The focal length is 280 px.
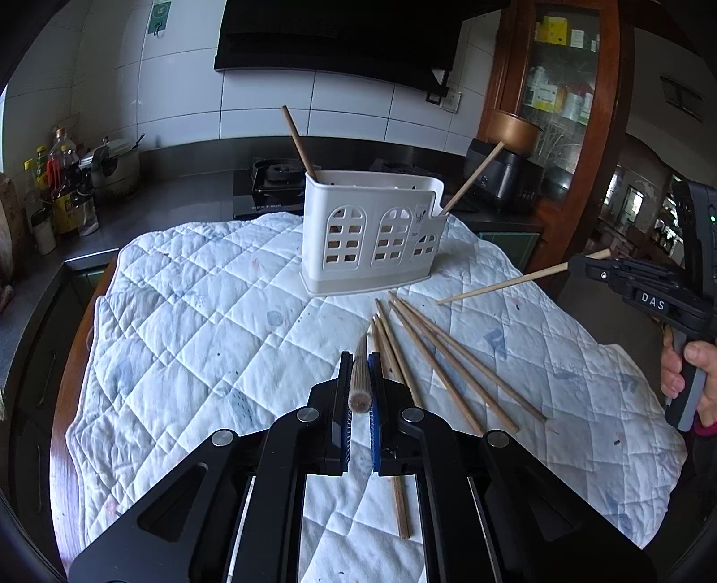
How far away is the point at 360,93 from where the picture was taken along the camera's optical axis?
2.857 feet

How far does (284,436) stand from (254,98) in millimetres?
1040

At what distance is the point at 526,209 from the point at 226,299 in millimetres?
1086

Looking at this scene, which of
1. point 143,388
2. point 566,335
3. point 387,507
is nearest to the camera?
point 387,507

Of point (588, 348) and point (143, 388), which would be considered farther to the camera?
point (588, 348)

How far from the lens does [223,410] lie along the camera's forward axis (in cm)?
20.3

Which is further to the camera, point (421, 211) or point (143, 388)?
point (421, 211)

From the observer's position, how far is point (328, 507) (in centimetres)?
15.5

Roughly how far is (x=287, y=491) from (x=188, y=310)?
307 mm

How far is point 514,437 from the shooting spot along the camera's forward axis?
216 millimetres

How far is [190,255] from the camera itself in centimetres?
37.5

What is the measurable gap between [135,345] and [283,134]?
903 mm

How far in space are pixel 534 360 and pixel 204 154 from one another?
1071 mm

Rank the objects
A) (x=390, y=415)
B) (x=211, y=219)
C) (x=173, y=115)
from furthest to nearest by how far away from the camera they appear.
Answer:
(x=173, y=115) > (x=211, y=219) > (x=390, y=415)

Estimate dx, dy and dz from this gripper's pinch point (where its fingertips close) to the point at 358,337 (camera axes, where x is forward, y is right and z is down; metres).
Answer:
(0.171, -0.003, 0.017)

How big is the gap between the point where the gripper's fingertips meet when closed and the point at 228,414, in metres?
0.153

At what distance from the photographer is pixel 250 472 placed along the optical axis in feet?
0.209

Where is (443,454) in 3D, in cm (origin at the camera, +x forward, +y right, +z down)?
(6.1, 2.2, 4.3)

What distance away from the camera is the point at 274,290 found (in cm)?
34.0

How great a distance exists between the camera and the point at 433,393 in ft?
0.834

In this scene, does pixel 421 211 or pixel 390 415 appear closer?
pixel 390 415

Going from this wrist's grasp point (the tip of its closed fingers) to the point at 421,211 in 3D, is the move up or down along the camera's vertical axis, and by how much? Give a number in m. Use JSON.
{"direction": "up", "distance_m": 0.132}

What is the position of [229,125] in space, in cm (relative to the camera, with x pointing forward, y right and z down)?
(76.8, -46.5, -57.9)

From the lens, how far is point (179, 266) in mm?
348

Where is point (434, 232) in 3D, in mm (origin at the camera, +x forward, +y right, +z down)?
(366, 101, -79)

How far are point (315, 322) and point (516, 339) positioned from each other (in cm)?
26.8

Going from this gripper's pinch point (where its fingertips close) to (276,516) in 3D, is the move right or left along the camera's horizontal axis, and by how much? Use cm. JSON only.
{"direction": "left", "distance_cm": 1.8}
